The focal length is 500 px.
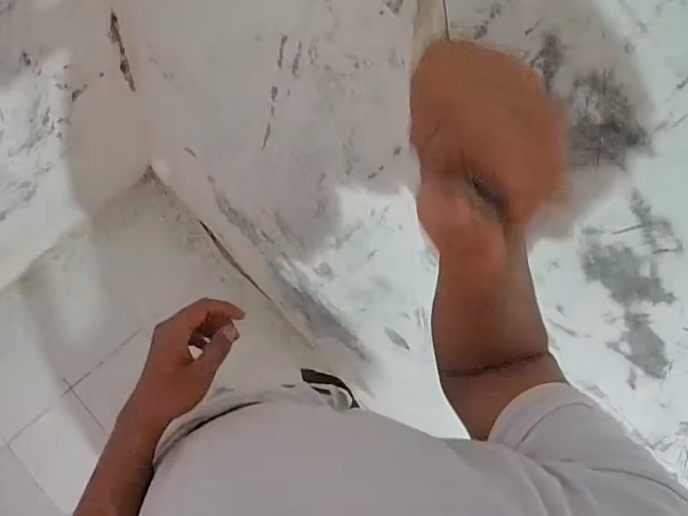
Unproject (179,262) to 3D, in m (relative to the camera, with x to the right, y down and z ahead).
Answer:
(-0.514, 0.012, 1.496)

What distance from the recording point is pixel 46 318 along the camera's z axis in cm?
130.5

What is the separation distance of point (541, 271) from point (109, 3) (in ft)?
2.73

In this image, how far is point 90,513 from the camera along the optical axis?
0.38 m

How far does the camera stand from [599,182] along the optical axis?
0.35 m

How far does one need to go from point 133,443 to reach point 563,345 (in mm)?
464

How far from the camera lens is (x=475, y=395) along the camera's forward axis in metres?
0.42

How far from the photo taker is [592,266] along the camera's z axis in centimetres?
41.3

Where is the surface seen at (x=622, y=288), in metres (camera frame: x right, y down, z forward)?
(0.258, 0.025, 0.404)

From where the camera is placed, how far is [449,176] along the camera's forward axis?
189 millimetres

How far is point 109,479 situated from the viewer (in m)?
0.39

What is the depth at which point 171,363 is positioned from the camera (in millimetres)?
434

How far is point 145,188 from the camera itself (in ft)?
4.87

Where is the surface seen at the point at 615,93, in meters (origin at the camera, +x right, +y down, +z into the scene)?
(0.190, -0.113, 0.291)
